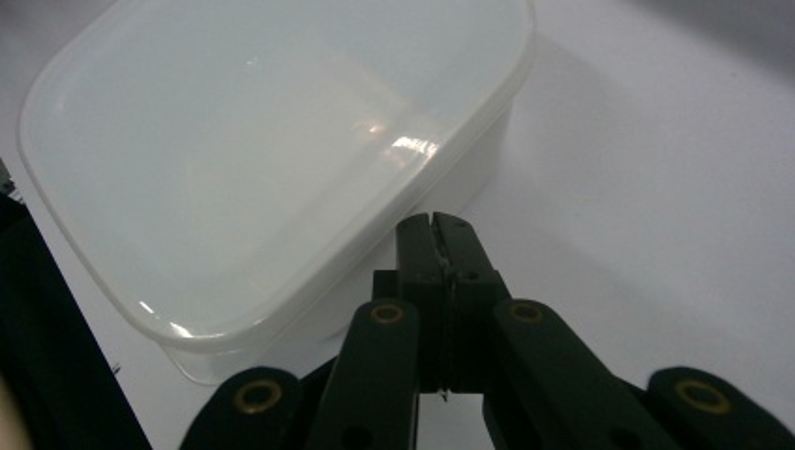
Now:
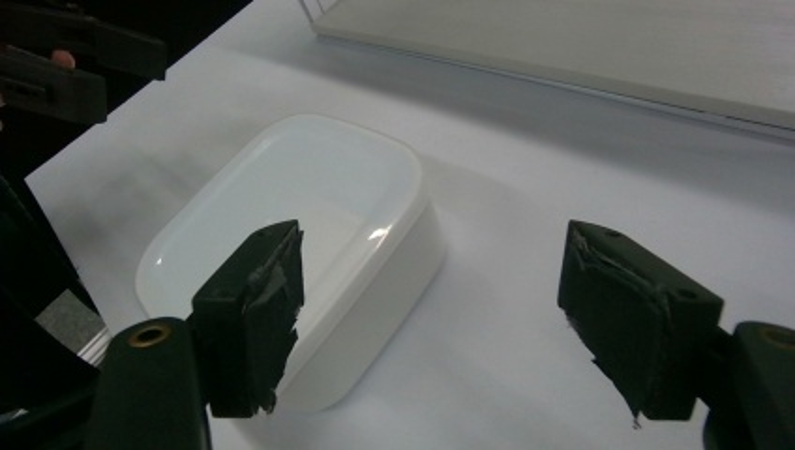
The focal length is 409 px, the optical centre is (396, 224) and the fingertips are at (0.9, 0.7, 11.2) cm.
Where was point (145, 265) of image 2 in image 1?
[34, 111]
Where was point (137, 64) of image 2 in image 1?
out of view
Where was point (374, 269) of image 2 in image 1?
[411, 200]
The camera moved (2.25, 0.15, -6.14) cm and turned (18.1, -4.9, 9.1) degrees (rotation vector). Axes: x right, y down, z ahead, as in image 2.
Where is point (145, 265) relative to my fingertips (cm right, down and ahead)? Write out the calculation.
Match in image 1: (34, 111)
Lens distortion: small
With the camera's turn undone = (34, 111) rotated by (-18.1, 4.9, -9.1) degrees = (94, 296)
Disparity in x = 94 - 145 = -51 px
Pixels from centre = 94 - 396 = -302 px
Depth = (focal length * move right - pixels from centre * move ahead) / disparity = (409 * 2.25 - (-302) * (-6.14)) / (-51) = (920.25 - 1854.28) / (-51) = -934.03 / (-51) = 18.3 cm
Right of the camera = (x - centre x) * depth / focal length = (145 - 396) * 18.3 / 409 = -11.2 cm
Down from the camera = (y - centre y) * depth / focal length = (265 - 224) * 18.3 / 409 = 1.8 cm
Offset = (right, down, depth) - fingertips = (-11.2, 1.8, 18.3) - (0.9, 0.7, 11.2) = (-12.1, 1.1, 7.1) cm
Between the fingers? no
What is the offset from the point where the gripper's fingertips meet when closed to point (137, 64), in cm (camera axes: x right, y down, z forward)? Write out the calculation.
Match in image 1: out of view, so can't triangulate
Depth by eye ≈ 25.0 cm
Right of the camera ≈ -16.0 cm
Down from the camera ≈ -9.9 cm
Offset = (right, down, depth) - fingertips = (-16.0, -9.9, 25.0) - (0.9, 0.7, 11.2) = (-16.9, -10.6, 13.8) cm
Between the fingers? no
